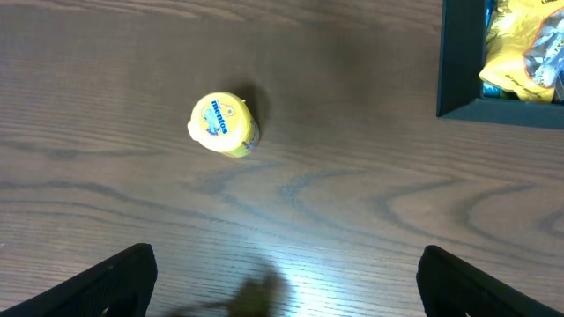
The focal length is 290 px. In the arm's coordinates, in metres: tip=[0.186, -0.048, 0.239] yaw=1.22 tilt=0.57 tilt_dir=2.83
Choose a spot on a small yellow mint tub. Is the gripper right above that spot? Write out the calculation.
Small yellow mint tub: pixel (222, 124)
Going straight down, the gripper lands at: (287, 210)
Error right in the image: about -0.060 m
Error up in the image: about 0.083 m
Image right, in the arm's axes = (cos(yaw), sin(yaw)) = (cos(1.22), sin(1.22)) = (0.344, 0.939)
Image up, in the arm's axes = (-sin(yaw), cos(yaw)) = (-0.939, 0.344)
Move = error right * image right + error up * image up = -0.060 * (0.344, 0.939) + 0.083 * (-0.939, 0.344) = (-0.099, -0.028) m
Target = tip + move = (0.186, -0.048) + (-0.099, -0.028) = (0.087, -0.076) m
Distance to move = sqrt((-0.099)^2 + (-0.028)^2) = 0.103 m
Lined up (within 0.02 m)? 0.103 >= 0.02, so no
